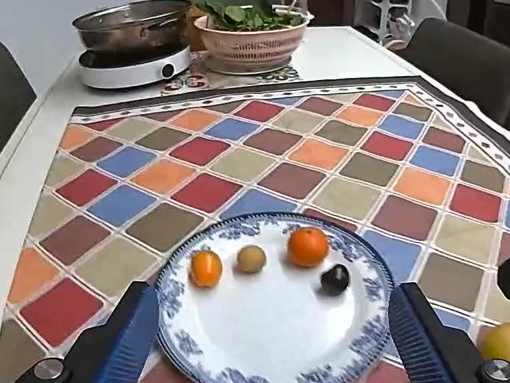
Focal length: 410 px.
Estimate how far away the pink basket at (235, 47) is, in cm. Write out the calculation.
Physical size ≈ 20.7 cm
Edge pixels: (203, 44), (303, 34)
Apparent size = √((303 − 203)² + (44 − 34)²) = 100 px
Distance = focal length × physical size / apparent size = 410 × 20.7 / 100 = 84.9 cm
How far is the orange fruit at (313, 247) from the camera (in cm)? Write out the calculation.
Physical size ≈ 3.9 cm
Edge pixels: (287, 247), (329, 247)
Apparent size = 329 − 287 = 42 px
Distance = focal length × physical size / apparent size = 410 × 3.9 / 42 = 38.1 cm
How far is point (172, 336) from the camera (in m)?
0.315
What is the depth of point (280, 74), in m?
0.853
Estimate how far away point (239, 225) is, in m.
0.431
